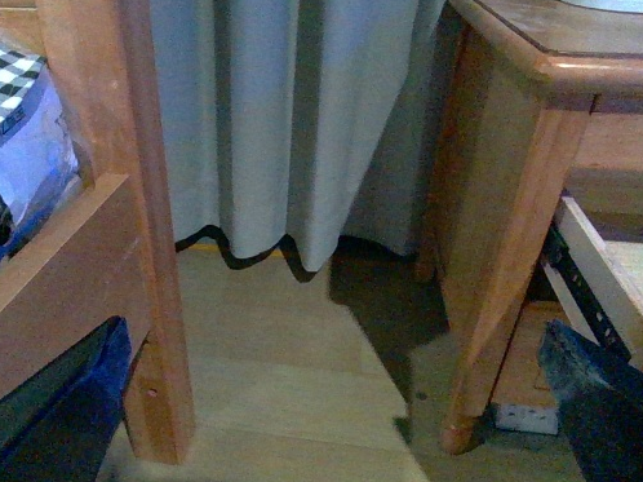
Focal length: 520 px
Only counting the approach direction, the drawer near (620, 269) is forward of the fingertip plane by 21.2 centimetres.
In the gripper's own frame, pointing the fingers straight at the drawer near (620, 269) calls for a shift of 22.1 centimetres to the right and 12.9 centimetres down.
